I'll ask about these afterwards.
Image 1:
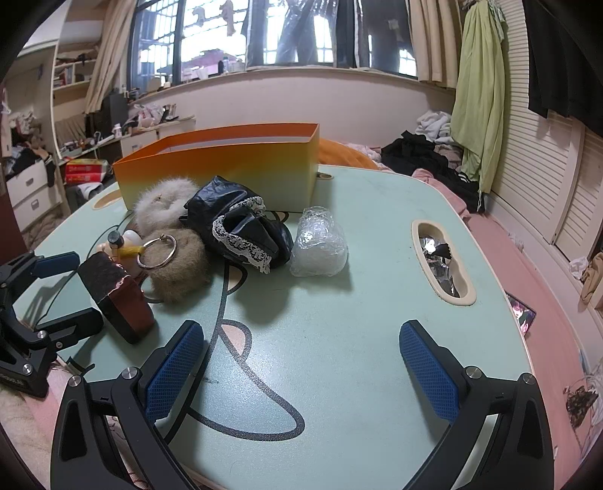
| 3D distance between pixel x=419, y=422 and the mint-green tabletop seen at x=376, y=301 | 7.5 cm. |
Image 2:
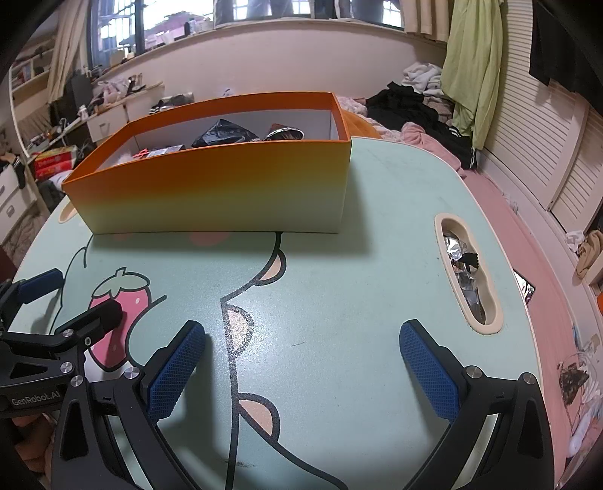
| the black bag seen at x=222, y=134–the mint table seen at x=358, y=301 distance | 16.5 cm. |
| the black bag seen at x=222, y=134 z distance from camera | 16.7 cm. |
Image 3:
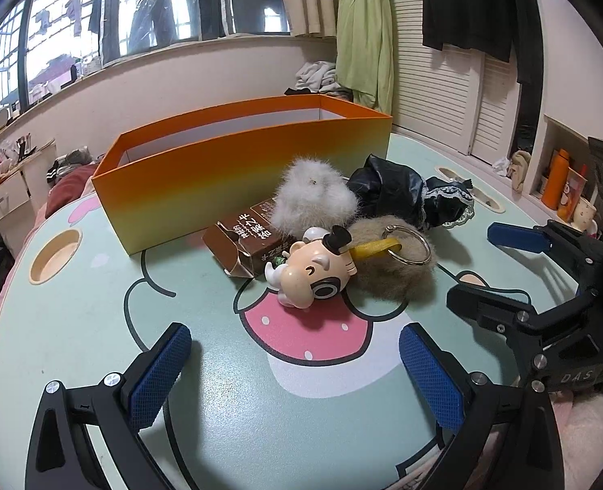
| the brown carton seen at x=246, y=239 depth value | 13.5 cm. |
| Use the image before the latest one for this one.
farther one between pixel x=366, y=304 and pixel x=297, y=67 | Pixel x=297, y=67. |
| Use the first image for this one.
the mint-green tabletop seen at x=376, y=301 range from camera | 13.3 cm. |
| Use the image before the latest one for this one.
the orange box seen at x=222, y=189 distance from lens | 12.9 cm. |
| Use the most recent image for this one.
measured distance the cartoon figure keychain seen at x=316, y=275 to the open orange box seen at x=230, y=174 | 9.5 cm. |
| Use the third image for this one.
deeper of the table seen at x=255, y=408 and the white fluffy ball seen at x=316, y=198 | The white fluffy ball. |
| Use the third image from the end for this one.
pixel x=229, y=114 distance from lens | 131.4 cm. |
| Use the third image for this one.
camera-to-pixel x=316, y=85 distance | 123.8 cm. |
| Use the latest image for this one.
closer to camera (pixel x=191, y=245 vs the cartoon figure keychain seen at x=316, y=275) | The cartoon figure keychain seen at x=316, y=275. |
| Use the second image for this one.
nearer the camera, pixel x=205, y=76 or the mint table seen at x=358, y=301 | The mint table seen at x=358, y=301. |
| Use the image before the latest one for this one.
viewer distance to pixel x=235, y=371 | 10.1 cm. |
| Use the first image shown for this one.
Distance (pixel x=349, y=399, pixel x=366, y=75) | 154.8 cm. |
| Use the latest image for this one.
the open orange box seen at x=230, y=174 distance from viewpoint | 15.7 cm. |
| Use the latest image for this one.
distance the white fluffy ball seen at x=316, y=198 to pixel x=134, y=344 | 12.7 cm. |
